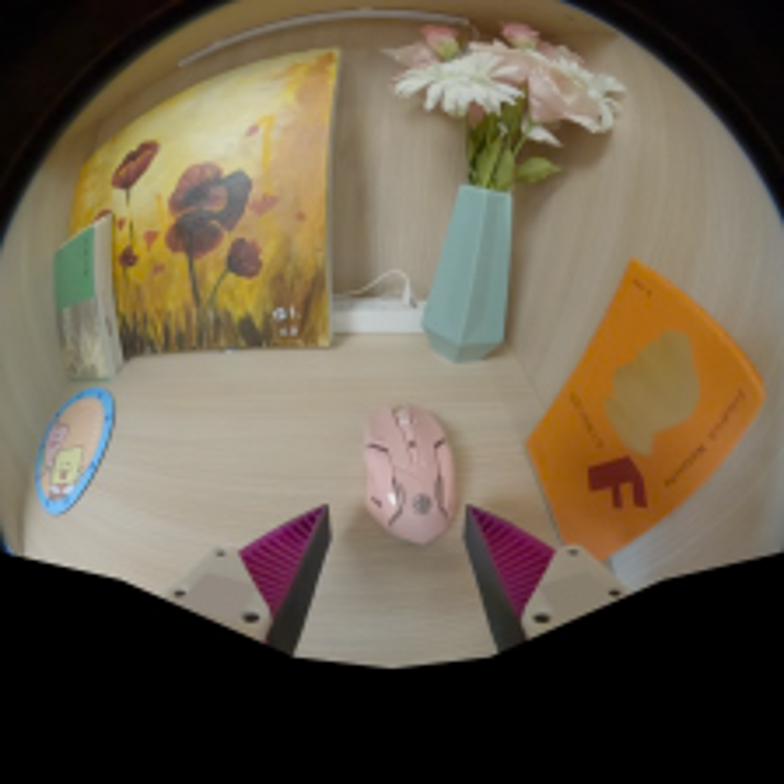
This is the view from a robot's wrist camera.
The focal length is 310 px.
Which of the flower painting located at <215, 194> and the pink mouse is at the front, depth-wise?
The pink mouse sits closer.
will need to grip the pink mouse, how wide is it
Best guess: 5.9 centimeters.
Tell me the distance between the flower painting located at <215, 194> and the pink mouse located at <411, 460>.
About 34.0 centimeters, straight-line.
